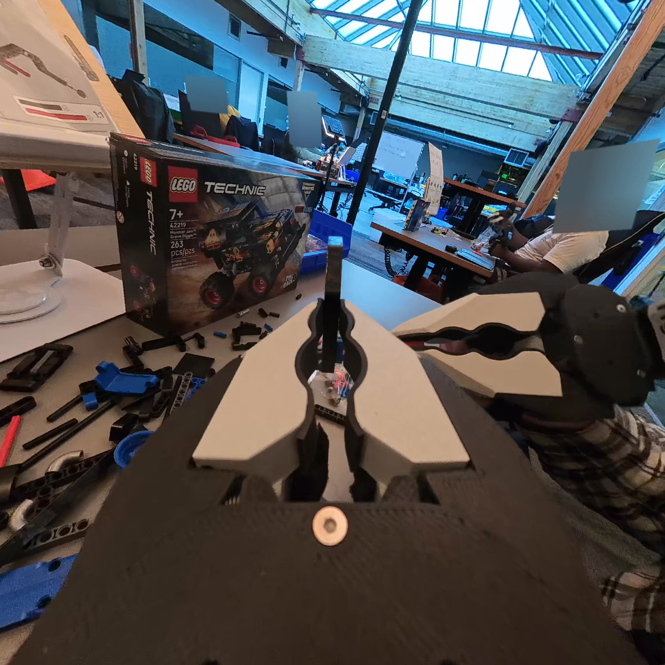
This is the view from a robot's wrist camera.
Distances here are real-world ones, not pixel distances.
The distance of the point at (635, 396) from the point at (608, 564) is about 57 inches.
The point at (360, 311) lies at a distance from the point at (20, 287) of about 16 inches.
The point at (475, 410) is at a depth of 3 inches.
